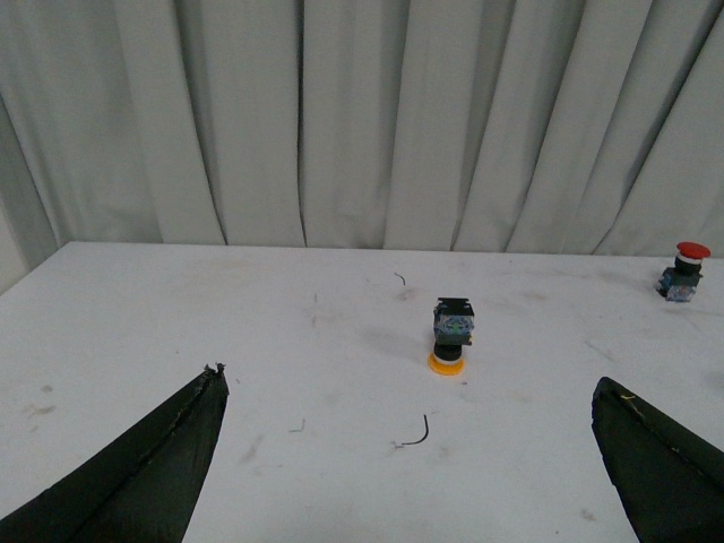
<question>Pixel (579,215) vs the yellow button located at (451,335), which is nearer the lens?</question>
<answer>The yellow button located at (451,335).</answer>
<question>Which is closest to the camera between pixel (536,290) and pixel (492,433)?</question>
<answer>Pixel (492,433).</answer>
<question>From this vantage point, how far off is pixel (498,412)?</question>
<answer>43.1 centimeters.</answer>
